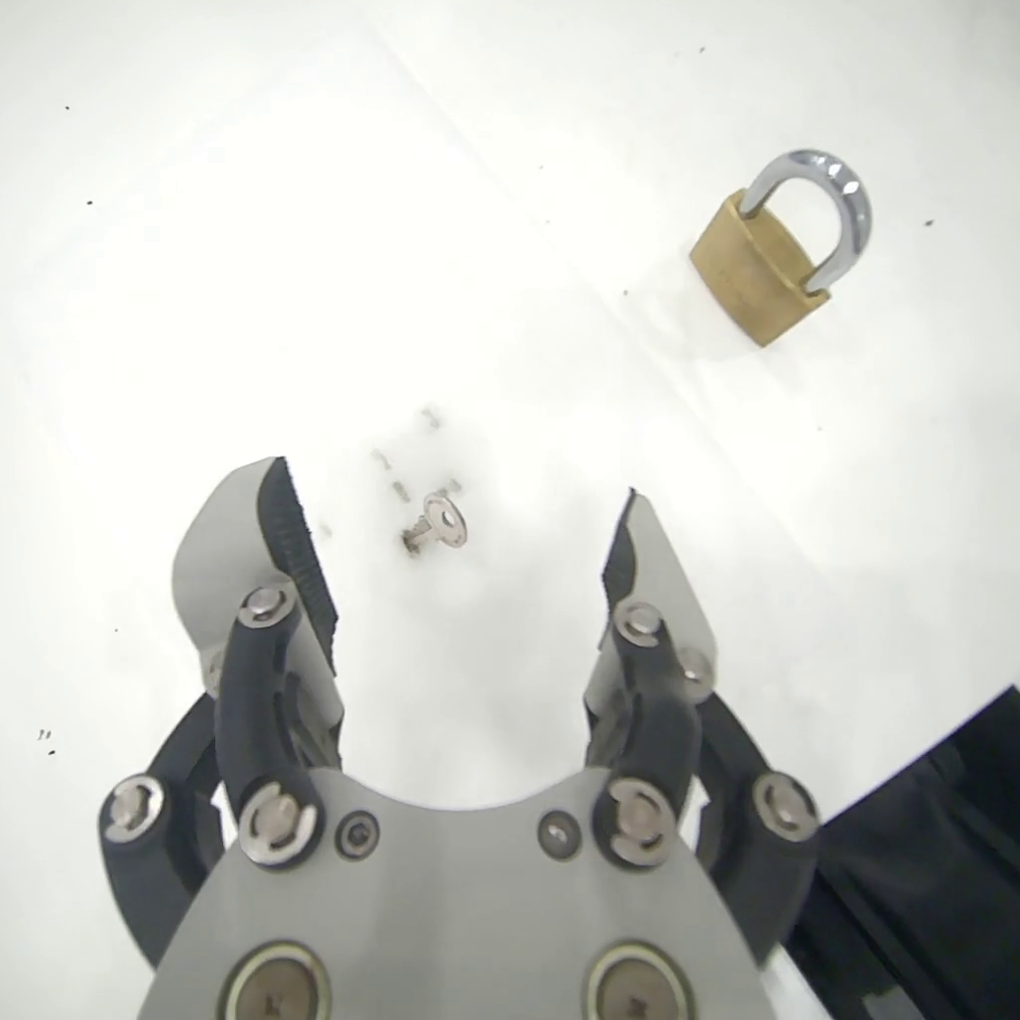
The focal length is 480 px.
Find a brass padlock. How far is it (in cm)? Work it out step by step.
Position in the image: (758, 272)
Edges: (747, 188), (828, 289)
Size in pixels = sqrt((828 - 747)^2 + (289 - 188)^2) = 129 px
Actual size: about 3.9 cm
Depth = focal length * actual size / size in pixels = 480 * 3.9 / 129 = 14.5 cm
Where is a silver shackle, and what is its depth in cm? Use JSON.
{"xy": [815, 167], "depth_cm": 11.3}
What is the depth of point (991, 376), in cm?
16.7
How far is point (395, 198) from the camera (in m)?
0.185
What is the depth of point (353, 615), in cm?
17.4
